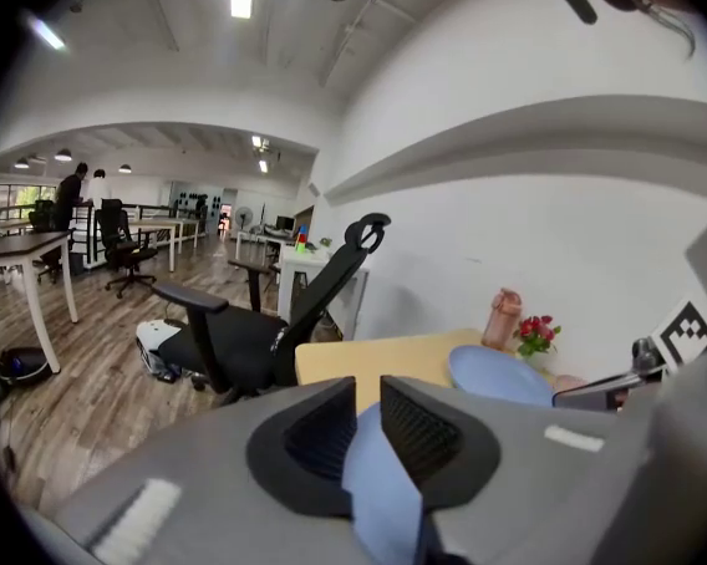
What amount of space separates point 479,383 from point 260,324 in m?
0.91

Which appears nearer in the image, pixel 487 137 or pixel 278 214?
pixel 487 137

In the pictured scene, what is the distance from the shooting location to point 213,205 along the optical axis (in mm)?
4454

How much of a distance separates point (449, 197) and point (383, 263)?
57.0 centimetres

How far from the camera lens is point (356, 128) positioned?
1570mm

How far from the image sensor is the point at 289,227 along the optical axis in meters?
5.38

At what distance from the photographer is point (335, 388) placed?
0.09m

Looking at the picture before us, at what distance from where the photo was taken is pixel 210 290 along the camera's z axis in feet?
6.84

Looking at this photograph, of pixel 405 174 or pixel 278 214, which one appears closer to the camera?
pixel 405 174

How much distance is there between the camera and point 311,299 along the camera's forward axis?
0.64 metres

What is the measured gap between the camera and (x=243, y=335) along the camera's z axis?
0.74m

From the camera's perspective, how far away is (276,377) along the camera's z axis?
2.069 ft

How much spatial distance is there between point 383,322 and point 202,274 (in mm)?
2913

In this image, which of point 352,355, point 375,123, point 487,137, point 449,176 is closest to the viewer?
point 352,355

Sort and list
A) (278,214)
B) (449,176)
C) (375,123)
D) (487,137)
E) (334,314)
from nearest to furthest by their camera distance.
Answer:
1. (487,137)
2. (449,176)
3. (375,123)
4. (334,314)
5. (278,214)

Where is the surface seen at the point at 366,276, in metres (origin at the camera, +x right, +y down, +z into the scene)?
(0.095, -0.042, 1.364)

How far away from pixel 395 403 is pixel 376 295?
1143 mm

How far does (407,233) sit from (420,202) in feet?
0.60

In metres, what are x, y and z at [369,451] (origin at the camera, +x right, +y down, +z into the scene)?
(0.014, 0.194, 0.170)

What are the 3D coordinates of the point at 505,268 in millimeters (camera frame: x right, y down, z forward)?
(503, -50, 503)

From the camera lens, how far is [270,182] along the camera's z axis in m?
4.80

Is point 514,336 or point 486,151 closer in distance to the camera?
point 514,336

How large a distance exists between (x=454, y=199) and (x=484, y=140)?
283mm
